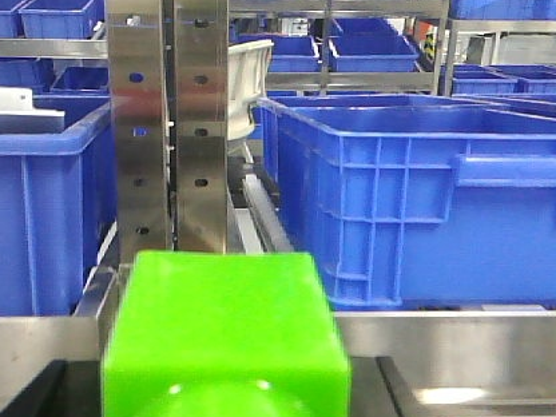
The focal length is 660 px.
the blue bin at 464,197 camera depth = 23.0 in
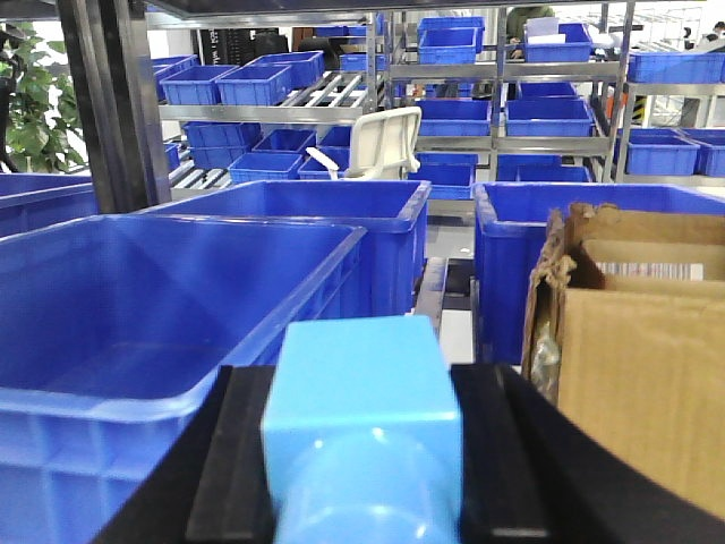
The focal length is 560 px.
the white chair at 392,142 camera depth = 84.4 in
